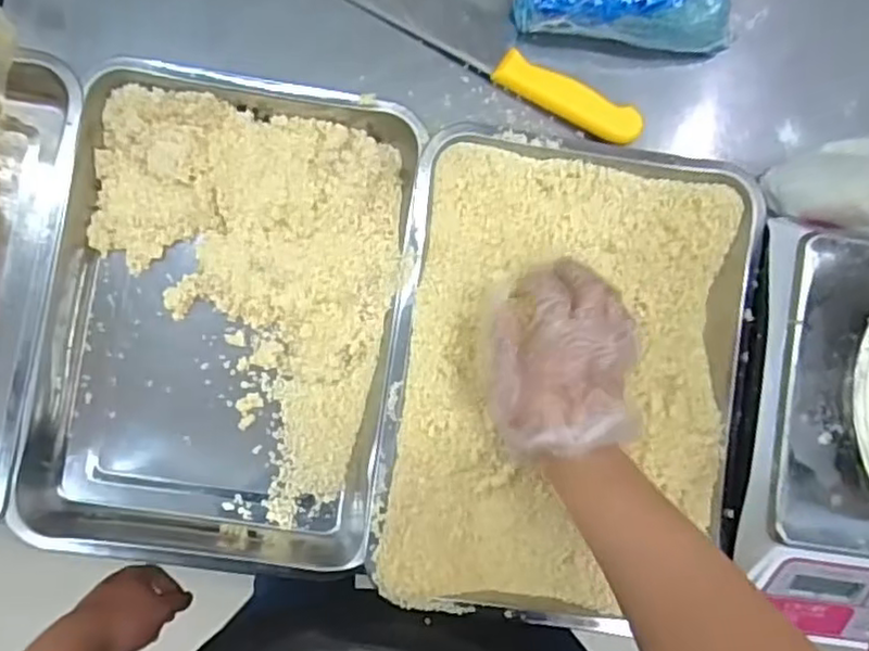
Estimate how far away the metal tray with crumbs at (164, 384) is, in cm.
58.8
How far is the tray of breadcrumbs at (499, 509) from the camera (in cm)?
57.5
